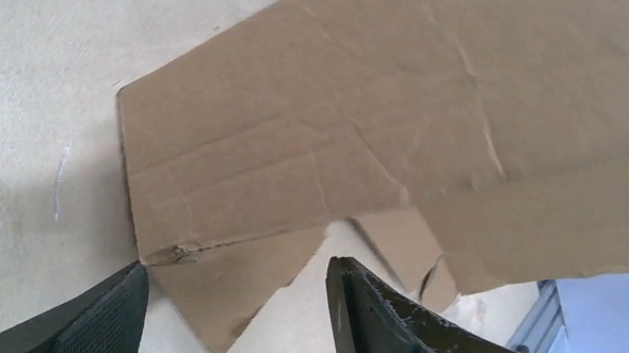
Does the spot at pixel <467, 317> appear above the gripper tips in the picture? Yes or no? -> No.
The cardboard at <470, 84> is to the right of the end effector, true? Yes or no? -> yes
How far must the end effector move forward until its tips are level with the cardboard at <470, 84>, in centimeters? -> I'd say 2.1 cm.
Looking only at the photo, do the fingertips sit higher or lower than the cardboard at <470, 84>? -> In the photo, the fingertips appear lower than the cardboard at <470, 84>.
